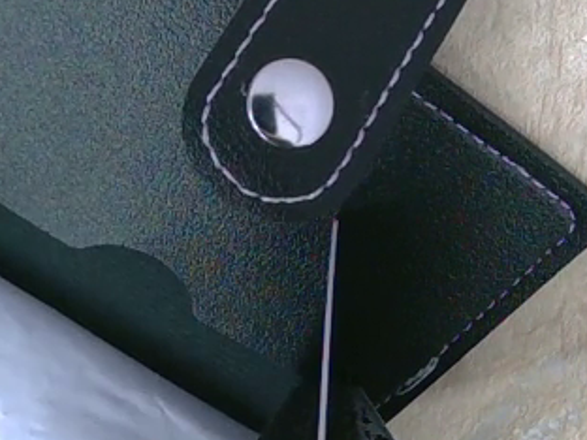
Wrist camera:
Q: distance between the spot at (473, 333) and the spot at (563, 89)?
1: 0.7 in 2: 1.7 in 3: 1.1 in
2
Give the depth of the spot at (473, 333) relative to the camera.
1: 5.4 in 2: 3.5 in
1
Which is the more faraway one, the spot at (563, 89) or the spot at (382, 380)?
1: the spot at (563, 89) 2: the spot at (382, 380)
2
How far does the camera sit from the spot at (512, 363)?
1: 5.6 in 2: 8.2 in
1
